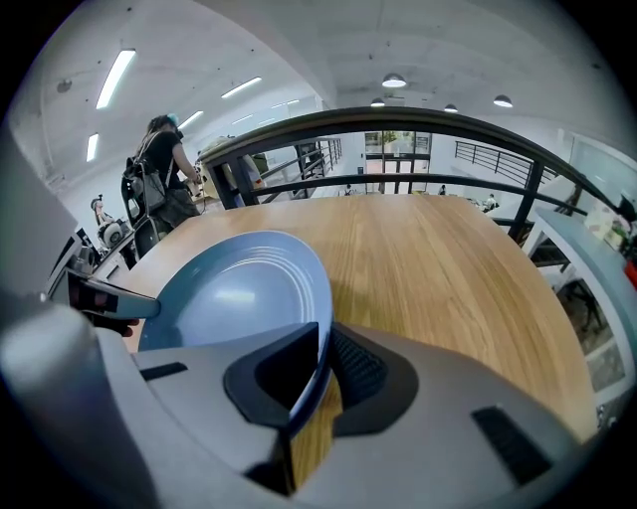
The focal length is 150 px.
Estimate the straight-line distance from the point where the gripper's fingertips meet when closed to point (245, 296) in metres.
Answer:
0.114

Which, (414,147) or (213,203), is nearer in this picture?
(213,203)

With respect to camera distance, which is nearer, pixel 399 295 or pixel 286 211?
pixel 399 295

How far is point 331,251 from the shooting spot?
25.2cm

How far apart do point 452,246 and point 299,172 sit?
1.870 metres

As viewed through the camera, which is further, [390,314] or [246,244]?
[246,244]

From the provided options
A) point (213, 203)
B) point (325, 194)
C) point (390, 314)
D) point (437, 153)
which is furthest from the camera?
point (437, 153)

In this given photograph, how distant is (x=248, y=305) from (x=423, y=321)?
0.203 meters

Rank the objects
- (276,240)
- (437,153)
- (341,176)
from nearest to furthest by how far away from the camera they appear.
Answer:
(276,240), (341,176), (437,153)

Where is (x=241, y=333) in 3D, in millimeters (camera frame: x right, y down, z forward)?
(-97, 96, 150)

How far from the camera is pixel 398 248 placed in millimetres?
233

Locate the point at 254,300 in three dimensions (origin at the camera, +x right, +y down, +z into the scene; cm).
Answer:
(-8.4, 6.0, 16.7)

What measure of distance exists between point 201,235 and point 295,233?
342mm

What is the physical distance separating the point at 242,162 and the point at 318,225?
1.642 ft

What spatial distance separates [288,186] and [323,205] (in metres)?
0.261

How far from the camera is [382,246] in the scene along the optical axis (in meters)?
0.243

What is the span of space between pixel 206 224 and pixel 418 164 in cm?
698.1

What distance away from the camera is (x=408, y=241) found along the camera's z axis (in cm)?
24.3

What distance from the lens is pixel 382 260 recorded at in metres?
0.218

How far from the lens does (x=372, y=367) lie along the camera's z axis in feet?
0.191

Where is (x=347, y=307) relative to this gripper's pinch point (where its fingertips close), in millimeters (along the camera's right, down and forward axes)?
(35, 14, 63)

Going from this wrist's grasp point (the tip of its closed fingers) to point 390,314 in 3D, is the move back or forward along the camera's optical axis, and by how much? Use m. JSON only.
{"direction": "forward", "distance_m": 0.047}

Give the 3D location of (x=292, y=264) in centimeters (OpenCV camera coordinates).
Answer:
(-3.6, 1.5, 16.6)

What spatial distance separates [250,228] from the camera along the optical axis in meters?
0.367

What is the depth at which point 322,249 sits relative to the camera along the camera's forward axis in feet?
0.850

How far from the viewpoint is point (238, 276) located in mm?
189

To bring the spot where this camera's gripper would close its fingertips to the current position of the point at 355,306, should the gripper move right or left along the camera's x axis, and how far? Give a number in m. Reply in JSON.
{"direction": "right", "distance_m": 0.044}
